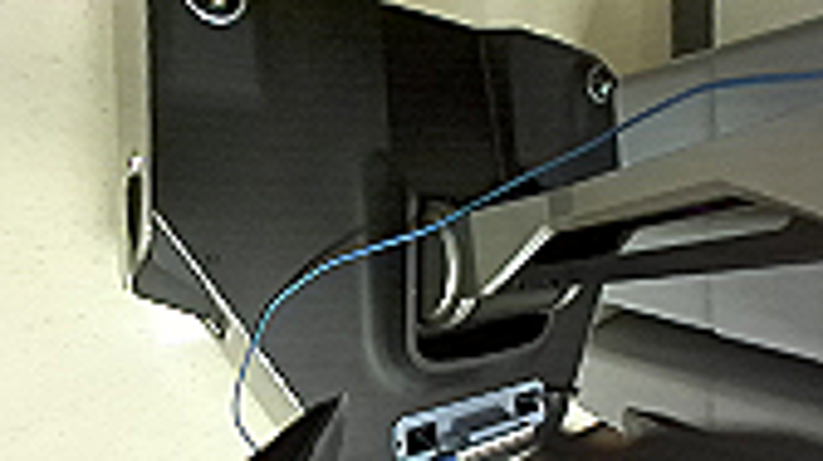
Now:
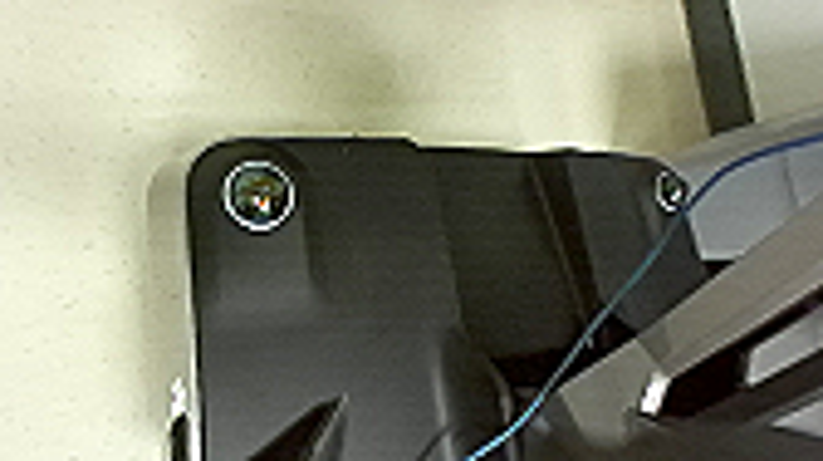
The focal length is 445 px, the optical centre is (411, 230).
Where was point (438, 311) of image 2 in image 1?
[368, 128]
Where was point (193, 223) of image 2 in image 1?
[153, 1]
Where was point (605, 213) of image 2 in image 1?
[537, 89]
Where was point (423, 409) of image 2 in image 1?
[344, 201]
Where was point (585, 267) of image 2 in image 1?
[510, 131]
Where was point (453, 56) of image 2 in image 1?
out of view
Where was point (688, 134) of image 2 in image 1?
[650, 69]
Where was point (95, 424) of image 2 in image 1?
[59, 223]
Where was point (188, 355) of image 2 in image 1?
[143, 114]
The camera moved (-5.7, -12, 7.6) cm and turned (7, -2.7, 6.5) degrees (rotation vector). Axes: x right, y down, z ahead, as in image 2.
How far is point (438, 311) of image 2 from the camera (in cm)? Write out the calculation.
Match in image 1: (368, 128)
Lens distortion: small
Corrected for the turn = (368, 128) rotated by (-7, 2.7, -6.5) degrees = (382, 188)
Parallax in y = 188 - 311 = -123 px
Pixels from centre = 188 - 230 = -42 px
Depth = (focal length * move down - pixels from centre * move ahead) / parallax = (445 * (-12) - (-42) * 7.6) / (-123) = (-5340 - (-319.2)) / (-123) = -5020.8 / (-123) = 40.8 cm
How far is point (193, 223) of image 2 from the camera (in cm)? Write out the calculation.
Match in image 1: (153, 1)
Lens distortion: small
Corrected for the turn = (153, 1) rotated by (-7, 2.7, -6.5) degrees = (172, 97)
Parallax in y = 97 - 223 = -126 px
Pixels from centre = 97 - 230 = -133 px
Depth = (focal length * move down - pixels from centre * move ahead) / parallax = (445 * (-12) - (-133) * 7.6) / (-126) = (-5340 - (-1010.8)) / (-126) = -4329.2 / (-126) = 34.4 cm
